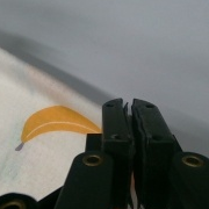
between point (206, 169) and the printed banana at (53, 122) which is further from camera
The printed banana at (53, 122) lies farther out.

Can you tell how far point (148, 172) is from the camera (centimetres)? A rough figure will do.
Looks like 7 centimetres.

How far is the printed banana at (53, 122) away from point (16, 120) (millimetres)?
approx 28 millimetres

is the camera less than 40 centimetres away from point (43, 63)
yes

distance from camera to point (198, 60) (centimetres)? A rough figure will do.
Maybe 16 centimetres.

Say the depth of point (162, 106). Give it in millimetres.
It's about 149 millimetres away.

